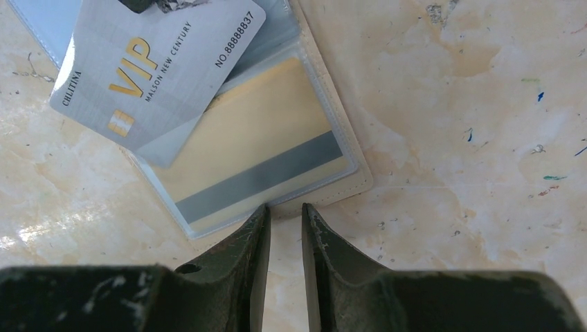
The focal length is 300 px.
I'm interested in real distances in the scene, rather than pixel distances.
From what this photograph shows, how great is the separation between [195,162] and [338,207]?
0.075m

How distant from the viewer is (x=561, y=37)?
0.416 feet

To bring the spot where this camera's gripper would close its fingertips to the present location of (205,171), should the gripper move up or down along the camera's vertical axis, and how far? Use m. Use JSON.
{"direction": "up", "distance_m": 0.019}

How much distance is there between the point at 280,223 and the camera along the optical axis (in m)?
0.159

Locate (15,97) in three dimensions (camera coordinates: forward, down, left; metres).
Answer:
(0.136, -0.032, 0.128)

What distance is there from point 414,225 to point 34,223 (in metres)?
0.204

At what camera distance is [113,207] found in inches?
6.13

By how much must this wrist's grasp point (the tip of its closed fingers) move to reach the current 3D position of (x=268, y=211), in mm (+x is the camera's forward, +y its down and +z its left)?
(-1, 1, 8)

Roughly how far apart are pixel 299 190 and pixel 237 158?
3.5 cm

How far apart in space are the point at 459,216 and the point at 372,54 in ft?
0.317

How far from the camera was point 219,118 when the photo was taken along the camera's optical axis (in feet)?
0.442

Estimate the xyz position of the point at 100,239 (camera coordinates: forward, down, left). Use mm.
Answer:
(163, 39, 107)

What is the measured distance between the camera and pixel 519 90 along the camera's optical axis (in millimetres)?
135

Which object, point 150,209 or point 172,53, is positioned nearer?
point 172,53

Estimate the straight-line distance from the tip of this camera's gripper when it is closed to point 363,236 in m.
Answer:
0.047

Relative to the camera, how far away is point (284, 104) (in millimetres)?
135

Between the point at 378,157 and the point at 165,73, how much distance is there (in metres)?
0.103

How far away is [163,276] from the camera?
1.42 inches

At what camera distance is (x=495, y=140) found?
0.143 meters

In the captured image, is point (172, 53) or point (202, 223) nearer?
point (172, 53)

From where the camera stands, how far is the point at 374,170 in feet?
0.487

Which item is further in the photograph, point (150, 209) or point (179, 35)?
point (150, 209)

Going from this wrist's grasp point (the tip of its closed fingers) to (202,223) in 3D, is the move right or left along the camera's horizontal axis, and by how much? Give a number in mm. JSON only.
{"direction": "left", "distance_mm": 44}

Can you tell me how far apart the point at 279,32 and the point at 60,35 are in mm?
88

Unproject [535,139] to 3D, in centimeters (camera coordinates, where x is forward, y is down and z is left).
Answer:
(14.3, -1.4, -11.6)
